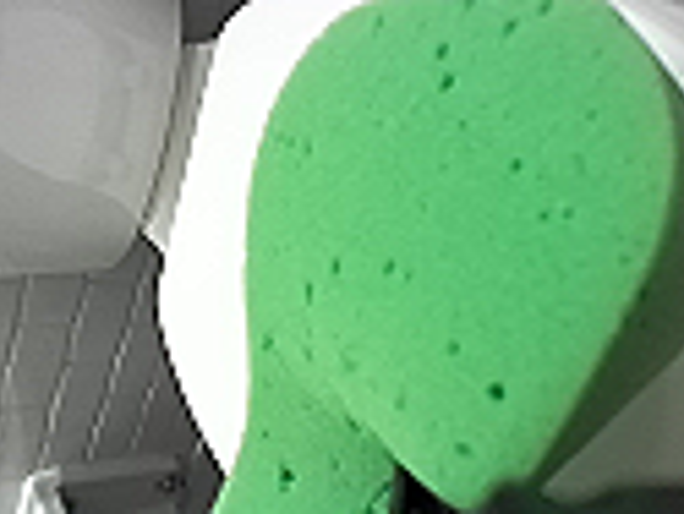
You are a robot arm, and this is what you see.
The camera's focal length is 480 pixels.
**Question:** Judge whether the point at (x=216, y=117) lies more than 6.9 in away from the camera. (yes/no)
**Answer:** Yes.

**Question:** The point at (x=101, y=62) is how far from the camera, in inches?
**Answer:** Roughly 16.7 in.

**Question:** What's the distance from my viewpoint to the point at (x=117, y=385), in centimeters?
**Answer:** I'd estimate 87.2 cm.

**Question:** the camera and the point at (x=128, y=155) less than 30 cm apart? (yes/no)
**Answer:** No.

